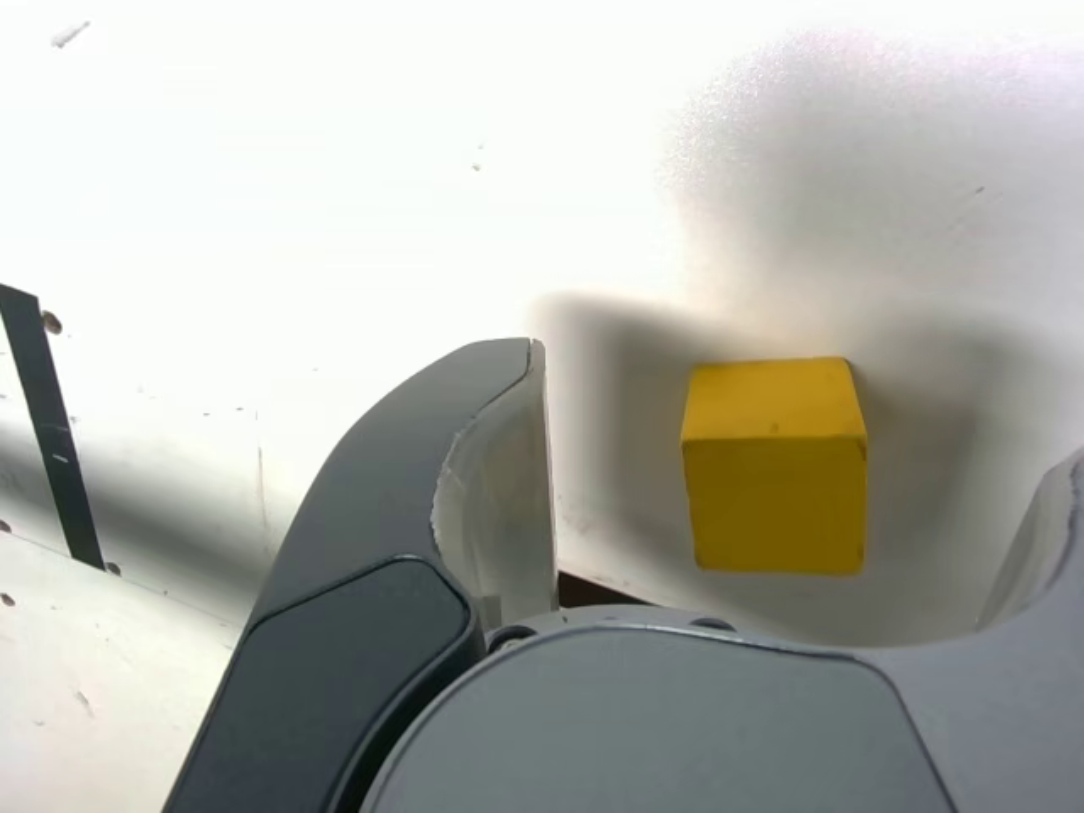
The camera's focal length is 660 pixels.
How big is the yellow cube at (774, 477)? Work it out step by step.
True span ≈ 5.4 cm
Edges: (774, 361), (774, 569)
Span in pixels = 569 − 361 = 208 px
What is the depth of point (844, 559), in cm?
15.8
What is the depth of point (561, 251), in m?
0.181
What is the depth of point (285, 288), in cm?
21.2
